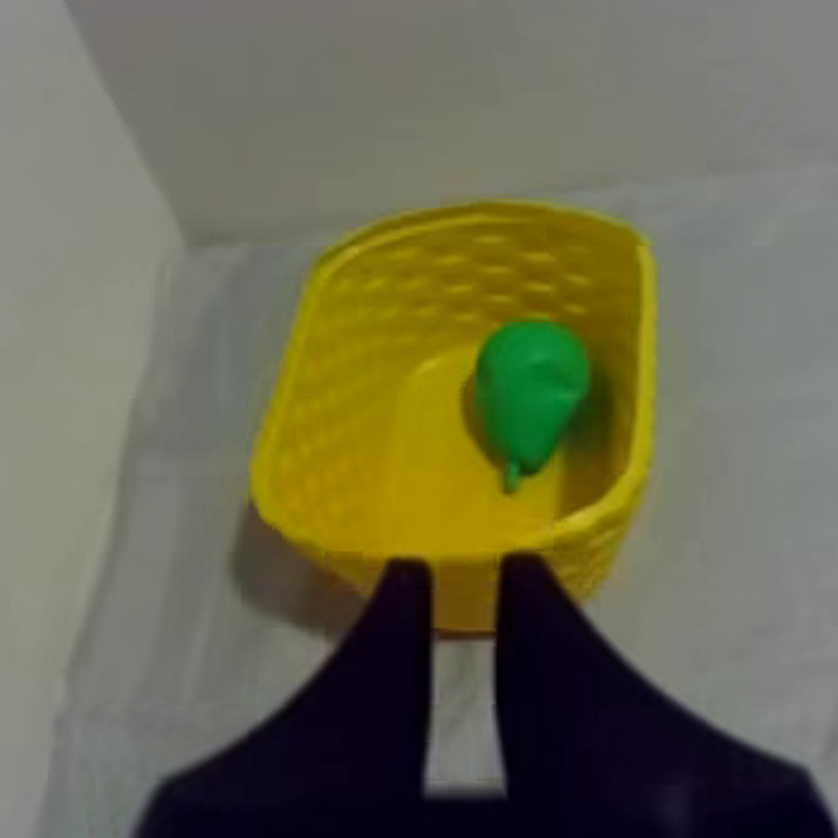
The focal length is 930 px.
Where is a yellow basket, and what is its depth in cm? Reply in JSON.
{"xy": [352, 419], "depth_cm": 55.3}
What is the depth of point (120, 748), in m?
0.488
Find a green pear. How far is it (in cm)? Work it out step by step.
Location: (528, 390)
Edges: (532, 321), (532, 476)
Size in the image = 476 - 321 = 155 px
Real size ≈ 9.2 cm
Depth = focal length * real size / size in the image = 930 * 9.2 / 155 = 55.2 cm
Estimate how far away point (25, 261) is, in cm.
54.1
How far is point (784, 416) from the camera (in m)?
0.533
